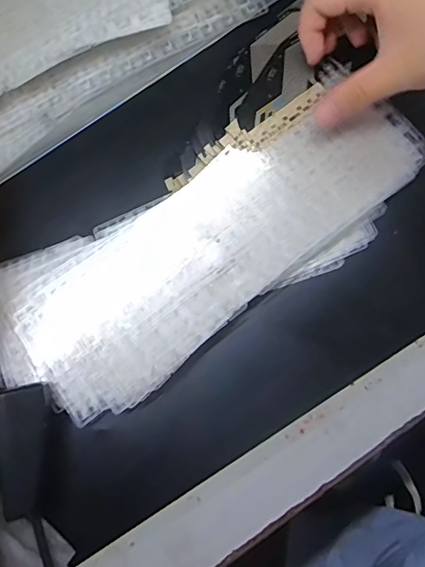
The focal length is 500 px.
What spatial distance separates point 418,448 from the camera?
1.818ft

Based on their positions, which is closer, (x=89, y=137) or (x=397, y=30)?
(x=397, y=30)

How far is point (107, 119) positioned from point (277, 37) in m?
0.140

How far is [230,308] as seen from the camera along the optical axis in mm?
314

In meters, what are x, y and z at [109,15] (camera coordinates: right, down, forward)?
(-0.070, -0.182, 0.320)

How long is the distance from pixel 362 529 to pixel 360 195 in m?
0.338

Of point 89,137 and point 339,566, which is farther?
point 339,566

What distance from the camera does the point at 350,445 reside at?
1.047ft

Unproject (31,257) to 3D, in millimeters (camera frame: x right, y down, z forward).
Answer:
(-126, -19, 348)

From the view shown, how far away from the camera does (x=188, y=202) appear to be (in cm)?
32.0

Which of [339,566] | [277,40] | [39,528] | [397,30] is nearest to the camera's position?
[397,30]

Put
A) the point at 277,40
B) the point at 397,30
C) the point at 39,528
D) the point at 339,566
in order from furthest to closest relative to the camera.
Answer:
1. the point at 339,566
2. the point at 277,40
3. the point at 39,528
4. the point at 397,30

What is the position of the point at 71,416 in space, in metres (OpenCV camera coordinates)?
(-0.088, 0.081, 0.323)

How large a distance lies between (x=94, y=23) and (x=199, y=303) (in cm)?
20.2

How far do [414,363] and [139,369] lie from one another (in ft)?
0.564

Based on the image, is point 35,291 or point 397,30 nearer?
point 397,30

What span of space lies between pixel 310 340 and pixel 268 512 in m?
0.105

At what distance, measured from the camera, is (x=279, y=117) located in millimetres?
321

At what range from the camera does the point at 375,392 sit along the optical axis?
321 mm

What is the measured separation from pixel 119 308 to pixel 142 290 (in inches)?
0.72

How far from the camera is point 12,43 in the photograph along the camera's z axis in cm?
32.5

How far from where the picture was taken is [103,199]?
0.356m

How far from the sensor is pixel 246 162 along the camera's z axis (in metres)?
0.318
